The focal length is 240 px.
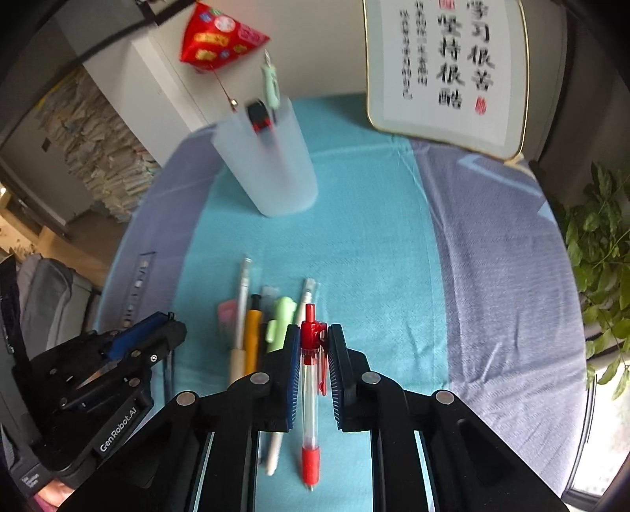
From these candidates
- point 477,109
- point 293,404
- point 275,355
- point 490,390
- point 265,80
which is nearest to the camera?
point 293,404

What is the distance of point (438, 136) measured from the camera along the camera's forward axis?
223mm

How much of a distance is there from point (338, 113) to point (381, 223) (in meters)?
0.214

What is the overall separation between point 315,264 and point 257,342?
78 mm

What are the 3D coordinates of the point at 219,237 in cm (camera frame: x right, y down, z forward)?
(-10.0, -3.4, 24.4)

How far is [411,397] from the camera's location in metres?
0.069

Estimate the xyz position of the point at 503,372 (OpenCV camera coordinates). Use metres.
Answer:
(0.135, 0.073, 0.121)

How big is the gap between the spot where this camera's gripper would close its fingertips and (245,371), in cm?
7.1

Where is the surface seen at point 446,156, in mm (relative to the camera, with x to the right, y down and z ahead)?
(146, -123, 216)

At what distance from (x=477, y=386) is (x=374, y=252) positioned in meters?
0.132

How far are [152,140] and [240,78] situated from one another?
37.5 cm

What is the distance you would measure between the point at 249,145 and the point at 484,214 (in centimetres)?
20.8

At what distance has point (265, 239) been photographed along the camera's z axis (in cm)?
22.6

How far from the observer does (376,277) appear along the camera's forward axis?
0.182 metres

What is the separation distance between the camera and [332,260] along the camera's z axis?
19.8cm

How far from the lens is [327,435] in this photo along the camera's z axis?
138 millimetres

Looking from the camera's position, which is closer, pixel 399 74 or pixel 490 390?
pixel 490 390

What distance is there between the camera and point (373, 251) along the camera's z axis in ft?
0.630

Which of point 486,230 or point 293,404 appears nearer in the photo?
point 293,404

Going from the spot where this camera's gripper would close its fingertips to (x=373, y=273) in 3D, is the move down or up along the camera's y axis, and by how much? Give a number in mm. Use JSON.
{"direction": "up", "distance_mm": 33}

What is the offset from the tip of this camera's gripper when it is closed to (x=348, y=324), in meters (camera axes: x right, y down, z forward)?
(0.024, 0.003, 0.042)

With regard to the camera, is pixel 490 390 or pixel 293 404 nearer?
pixel 293 404

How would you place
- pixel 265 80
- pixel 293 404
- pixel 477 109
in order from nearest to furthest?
1. pixel 293 404
2. pixel 265 80
3. pixel 477 109

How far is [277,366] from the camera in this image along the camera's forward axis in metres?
0.087

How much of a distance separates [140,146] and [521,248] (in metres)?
1.167

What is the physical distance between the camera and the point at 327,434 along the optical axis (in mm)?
138

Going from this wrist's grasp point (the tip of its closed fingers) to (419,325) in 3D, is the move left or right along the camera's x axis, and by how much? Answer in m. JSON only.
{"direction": "right", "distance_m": 0.074}
